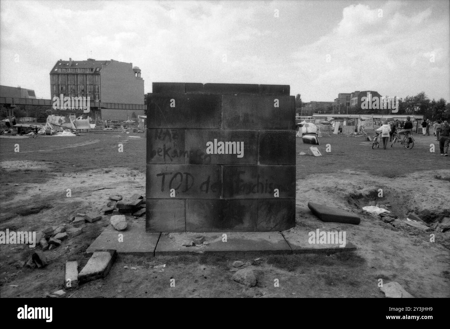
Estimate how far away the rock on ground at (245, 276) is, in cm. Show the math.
Edges: (231, 277), (256, 277)
Physical size ≈ 30.6 cm
Apparent size = 256 − 231 = 25 px
Focal length ≈ 310 px
Distance from the camera = focal length × physical size / apparent size = 310 × 30.6 / 25 = 379.4 cm
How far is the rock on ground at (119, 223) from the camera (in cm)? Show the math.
Edges: (110, 222), (127, 222)
Physical size ≈ 29.8 cm
Apparent size = 127 − 110 = 17 px
Distance from the camera = focal length × physical size / apparent size = 310 × 29.8 / 17 = 543.4 cm
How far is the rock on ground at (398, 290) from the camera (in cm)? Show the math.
Edges: (380, 288), (413, 297)
Physical size ≈ 38.9 cm
Apparent size = √((413 − 380)² + (297 − 288)²) = 34 px
Distance from the camera = focal length × physical size / apparent size = 310 × 38.9 / 34 = 354.7 cm
